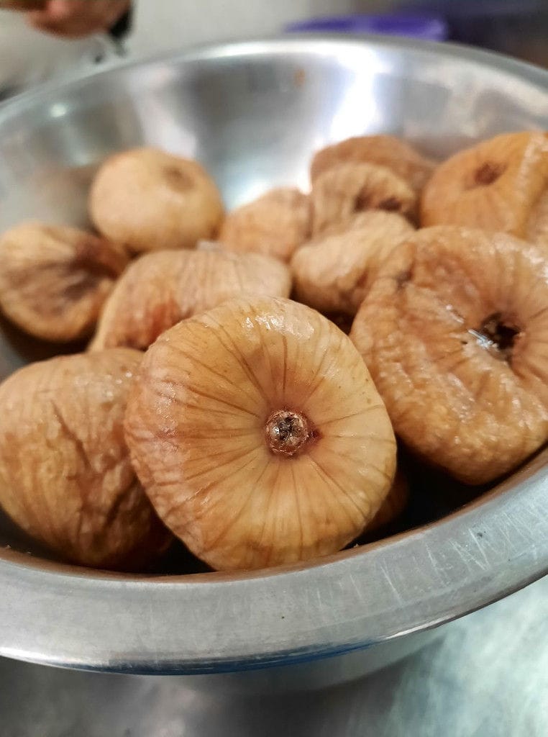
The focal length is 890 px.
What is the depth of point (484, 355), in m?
0.169
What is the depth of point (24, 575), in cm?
14.3
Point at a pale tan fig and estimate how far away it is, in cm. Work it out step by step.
Pixel: (260, 435)
Edge pixels: (180, 322), (339, 548)
Size in the image = sqrt((339 - 180)^2 + (548 - 322)^2) = 276 px
True size ≈ 4.8 cm
Depth = focal length * true size / size in the image = 890 * 4.8 / 276 = 15.5 cm
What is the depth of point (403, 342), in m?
0.170
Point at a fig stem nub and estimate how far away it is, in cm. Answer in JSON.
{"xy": [287, 432], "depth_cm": 15.4}
